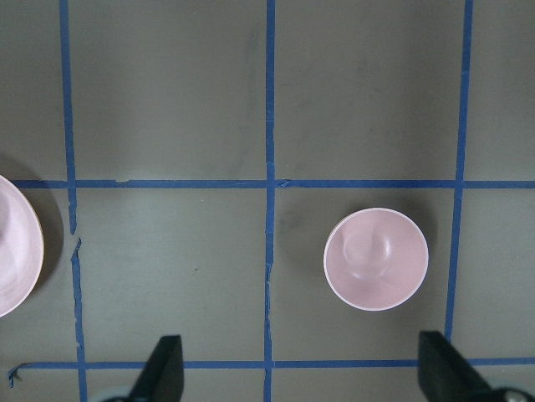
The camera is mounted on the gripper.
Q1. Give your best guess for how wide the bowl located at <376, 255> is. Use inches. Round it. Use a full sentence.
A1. The bowl located at <376, 255> has a width of 5 in.

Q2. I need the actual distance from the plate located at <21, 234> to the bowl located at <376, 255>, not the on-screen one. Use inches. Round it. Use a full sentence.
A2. From the plate located at <21, 234> to the bowl located at <376, 255> it is 18 in.

